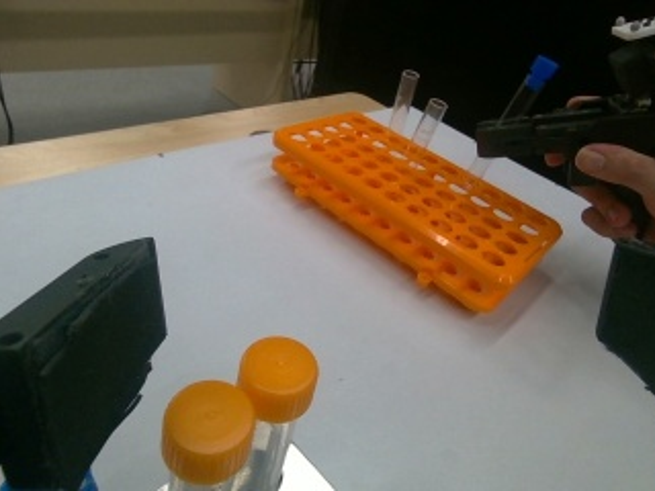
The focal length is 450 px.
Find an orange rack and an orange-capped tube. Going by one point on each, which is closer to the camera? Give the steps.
Orange rack: pixel (453, 226), depth ≈ 33.9 cm
Orange-capped tube: pixel (207, 424), depth ≈ 9.9 cm
Depths: 9.9 < 33.9
Closer to the camera: orange-capped tube
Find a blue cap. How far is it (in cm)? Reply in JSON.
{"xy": [543, 68], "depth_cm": 33.3}
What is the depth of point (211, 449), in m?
0.096
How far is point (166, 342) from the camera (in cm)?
26.5
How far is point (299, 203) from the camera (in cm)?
41.0
